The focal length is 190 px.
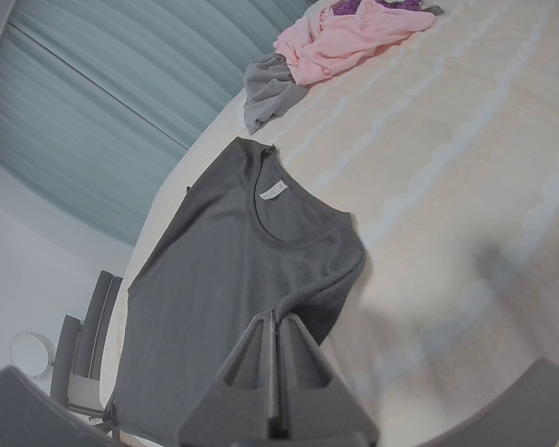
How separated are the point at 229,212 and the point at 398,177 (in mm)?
221

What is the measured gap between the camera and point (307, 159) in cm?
21.7

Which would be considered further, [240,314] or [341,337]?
[240,314]

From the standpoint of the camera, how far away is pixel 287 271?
15.5cm

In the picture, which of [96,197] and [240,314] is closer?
[240,314]

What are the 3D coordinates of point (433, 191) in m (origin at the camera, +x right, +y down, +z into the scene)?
(0.104, -0.020, 0.109)

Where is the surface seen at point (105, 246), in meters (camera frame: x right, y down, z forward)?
(-2.233, 0.314, 1.925)

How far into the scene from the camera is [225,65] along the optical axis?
1103 millimetres

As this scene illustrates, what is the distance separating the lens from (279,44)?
0.323m

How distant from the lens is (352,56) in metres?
0.233

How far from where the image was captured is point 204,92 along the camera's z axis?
1208 millimetres

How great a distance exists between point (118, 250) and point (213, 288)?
2746mm

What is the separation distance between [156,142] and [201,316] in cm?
172.1

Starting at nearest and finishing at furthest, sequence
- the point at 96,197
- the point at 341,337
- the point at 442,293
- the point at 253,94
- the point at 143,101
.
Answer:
the point at 442,293 → the point at 341,337 → the point at 253,94 → the point at 143,101 → the point at 96,197

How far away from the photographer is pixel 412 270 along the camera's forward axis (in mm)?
101

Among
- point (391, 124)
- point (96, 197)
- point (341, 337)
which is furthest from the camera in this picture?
point (96, 197)

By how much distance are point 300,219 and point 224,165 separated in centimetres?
19.2

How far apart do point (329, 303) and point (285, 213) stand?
10.4cm

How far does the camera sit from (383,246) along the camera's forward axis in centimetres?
12.0

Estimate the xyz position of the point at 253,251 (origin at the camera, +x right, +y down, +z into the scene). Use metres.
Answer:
(-0.026, 0.028, 0.194)

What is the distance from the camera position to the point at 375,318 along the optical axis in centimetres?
10.3

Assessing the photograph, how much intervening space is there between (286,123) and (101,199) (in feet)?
7.910
